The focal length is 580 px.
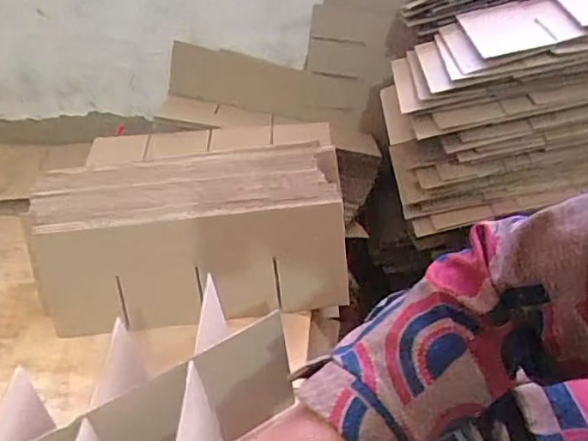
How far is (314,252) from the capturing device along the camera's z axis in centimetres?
67.2

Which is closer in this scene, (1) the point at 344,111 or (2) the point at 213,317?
(2) the point at 213,317

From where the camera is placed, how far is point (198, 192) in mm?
685

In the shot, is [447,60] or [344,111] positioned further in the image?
[344,111]

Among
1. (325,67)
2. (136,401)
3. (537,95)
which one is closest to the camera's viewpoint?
(136,401)

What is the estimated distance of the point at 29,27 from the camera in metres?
0.932

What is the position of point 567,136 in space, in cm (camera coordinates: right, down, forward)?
(33.2, -10.1, 69.1)

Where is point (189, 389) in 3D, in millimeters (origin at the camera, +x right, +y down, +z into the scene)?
(-87, 141, 490)

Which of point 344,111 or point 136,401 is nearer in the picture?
point 136,401

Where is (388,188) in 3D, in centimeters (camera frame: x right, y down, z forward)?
(15.1, -5.2, 92.6)

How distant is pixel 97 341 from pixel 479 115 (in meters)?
0.521

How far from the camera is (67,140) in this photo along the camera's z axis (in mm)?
1034

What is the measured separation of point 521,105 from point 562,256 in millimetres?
414

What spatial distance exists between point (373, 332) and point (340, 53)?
0.667 meters

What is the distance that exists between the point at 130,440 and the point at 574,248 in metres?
0.377

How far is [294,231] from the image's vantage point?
664 mm

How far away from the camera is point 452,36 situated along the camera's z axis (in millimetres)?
746

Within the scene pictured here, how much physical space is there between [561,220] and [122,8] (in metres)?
0.762

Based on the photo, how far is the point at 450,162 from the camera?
28.09 inches

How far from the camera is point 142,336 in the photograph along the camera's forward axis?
2.166 ft

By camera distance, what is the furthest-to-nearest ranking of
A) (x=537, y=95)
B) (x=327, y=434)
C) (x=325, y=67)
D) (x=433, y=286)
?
(x=325, y=67) → (x=537, y=95) → (x=433, y=286) → (x=327, y=434)

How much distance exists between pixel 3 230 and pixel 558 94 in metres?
0.768

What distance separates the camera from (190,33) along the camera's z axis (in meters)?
0.932
